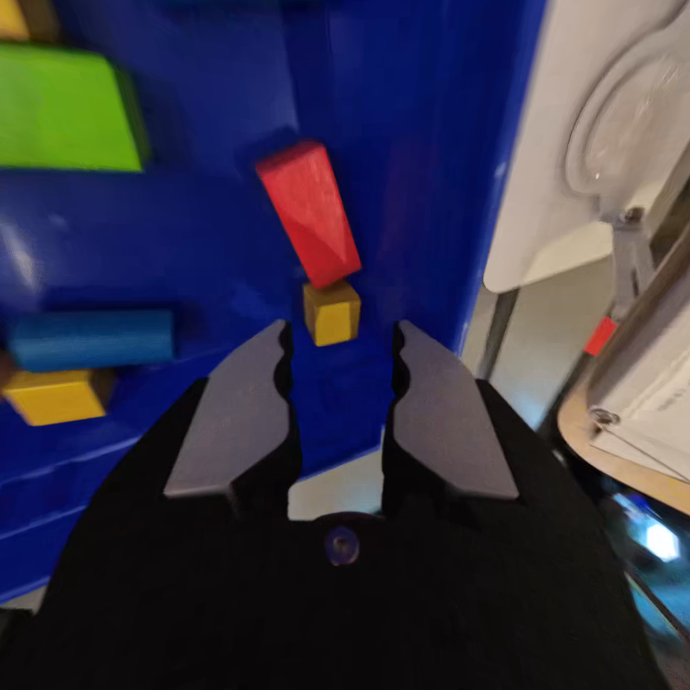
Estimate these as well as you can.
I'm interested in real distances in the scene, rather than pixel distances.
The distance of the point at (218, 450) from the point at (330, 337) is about 120 mm.
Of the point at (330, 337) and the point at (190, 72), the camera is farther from the point at (330, 337).
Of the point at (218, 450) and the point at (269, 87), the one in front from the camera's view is the point at (218, 450).
